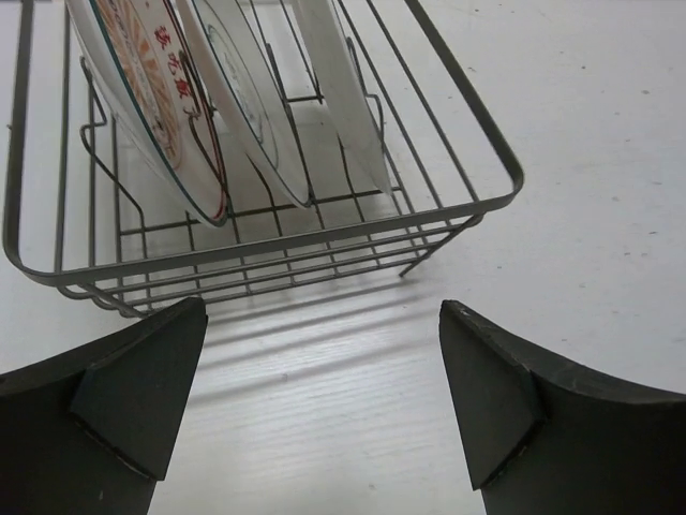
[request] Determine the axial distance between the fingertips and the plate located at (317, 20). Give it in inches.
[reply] 5.7 in
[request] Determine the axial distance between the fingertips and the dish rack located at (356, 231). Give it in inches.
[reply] 2.2 in
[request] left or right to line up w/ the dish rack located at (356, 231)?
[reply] right
